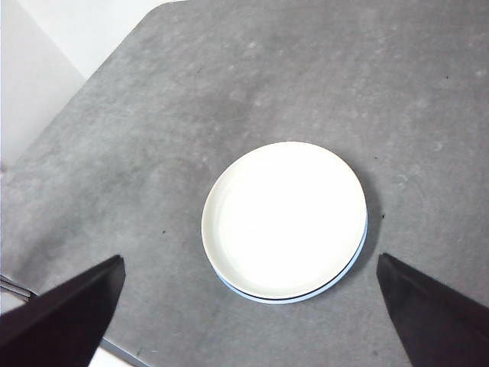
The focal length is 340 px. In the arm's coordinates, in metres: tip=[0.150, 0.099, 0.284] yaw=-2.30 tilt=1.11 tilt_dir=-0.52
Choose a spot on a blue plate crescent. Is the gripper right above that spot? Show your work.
Blue plate crescent: at (352, 261)
Where the gripper would land: below the image
Error right in the image ≈ 0.014 m
Error up in the image ≈ 0.115 m
Image right, in the arm's axes = (cos(yaw), sin(yaw)) = (cos(-2.30), sin(-2.30)) = (-0.666, -0.746)
Image up, in the arm's axes = (-sin(yaw), cos(yaw)) = (0.746, -0.666)
Move = error right × image right + error up × image up = 0.014 × (-0.666, -0.746) + 0.115 × (0.746, -0.666) = (0.076, -0.087) m
Target = tip + move = (0.150, 0.099) + (0.076, -0.087) = (0.226, 0.012) m
Length of the move = √(0.076² + (-0.087)²) = 0.116 m
Lined up (within 0.02 m)? 0.116 ≥ 0.02, so no
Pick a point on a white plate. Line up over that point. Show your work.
White plate: at (283, 217)
Where the gripper would land: below the image
Error right in the image ≈ -0.059 m
Error up in the image ≈ 0.192 m
Image right, in the arm's axes = (cos(yaw), sin(yaw)) = (cos(-2.30), sin(-2.30)) = (-0.666, -0.746)
Image up, in the arm's axes = (-sin(yaw), cos(yaw)) = (0.746, -0.666)
Move = error right × image right + error up × image up = -0.059 × (-0.666, -0.746) + 0.192 × (0.746, -0.666) = (0.183, -0.084) m
Target = tip + move = (0.150, 0.099) + (0.183, -0.084) = (0.333, 0.015) m
Length of the move = √(0.183² + (-0.084)²) = 0.201 m
Lined up before the move (within 0.02 m)? 0.201 ≥ 0.02, so no
